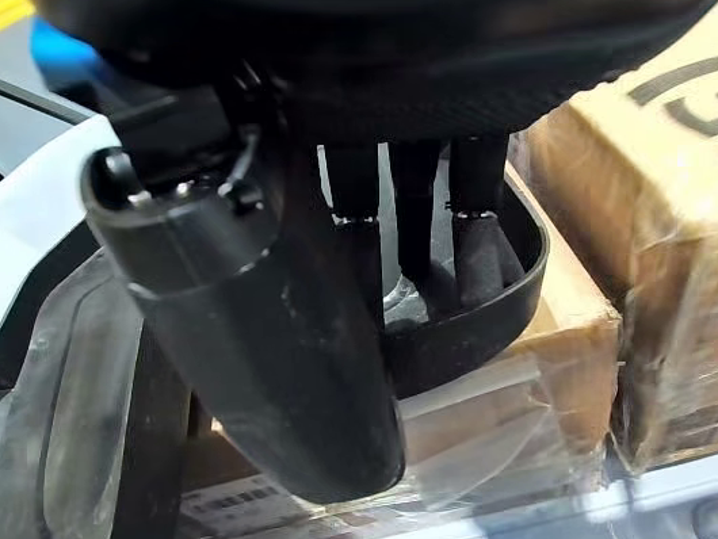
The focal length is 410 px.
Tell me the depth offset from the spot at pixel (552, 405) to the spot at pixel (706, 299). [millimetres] -39 mm
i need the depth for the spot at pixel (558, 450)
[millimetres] 197 mm
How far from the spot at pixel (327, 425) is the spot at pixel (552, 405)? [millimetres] 141 mm
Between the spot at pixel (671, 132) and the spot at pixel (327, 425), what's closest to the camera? the spot at pixel (327, 425)
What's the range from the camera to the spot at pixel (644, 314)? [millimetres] 151 mm
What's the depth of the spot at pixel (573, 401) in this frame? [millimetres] 176 mm
